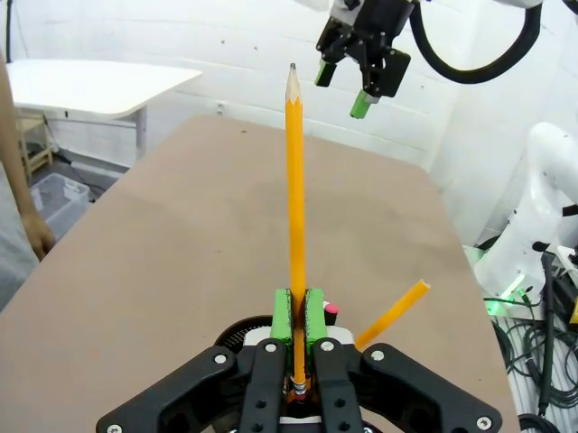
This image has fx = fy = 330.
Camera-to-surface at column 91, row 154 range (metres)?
~2.014 meters
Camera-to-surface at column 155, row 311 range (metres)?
~0.313 meters
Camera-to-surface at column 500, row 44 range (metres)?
~1.212 meters
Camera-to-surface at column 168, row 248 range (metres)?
~0.390 meters
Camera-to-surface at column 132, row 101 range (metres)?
~0.771 meters
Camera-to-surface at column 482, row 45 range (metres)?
~1.244 meters
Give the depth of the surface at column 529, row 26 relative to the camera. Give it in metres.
~0.251 meters
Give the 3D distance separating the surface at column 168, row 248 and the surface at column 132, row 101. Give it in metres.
~0.587 meters
